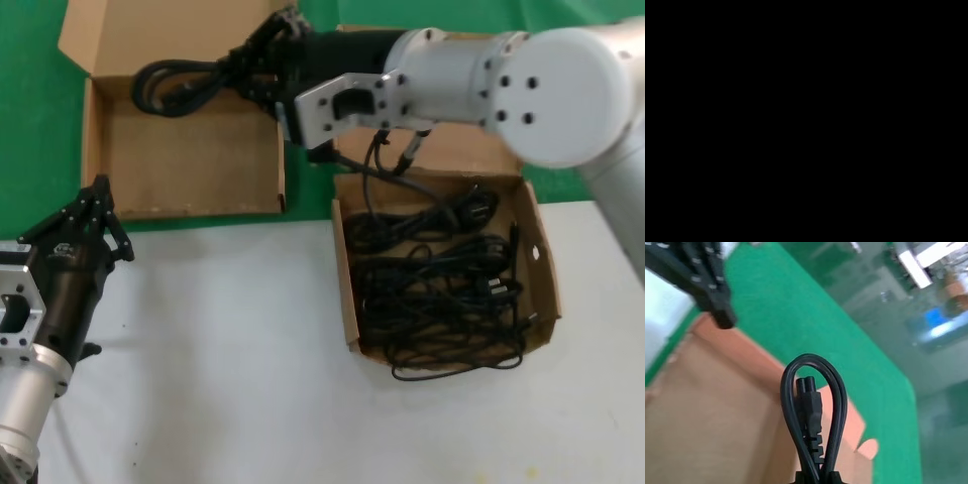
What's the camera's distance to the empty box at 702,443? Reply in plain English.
The empty box at 702,443 is at a depth of 34 cm.
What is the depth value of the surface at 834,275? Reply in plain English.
The z-distance from the camera to the surface at 834,275 is 317 cm.
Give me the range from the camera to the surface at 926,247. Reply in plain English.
The depth of the surface at 926,247 is 440 cm.
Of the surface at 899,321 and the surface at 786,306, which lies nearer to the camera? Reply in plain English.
Between the surface at 899,321 and the surface at 786,306, the one more in the foreground is the surface at 786,306.
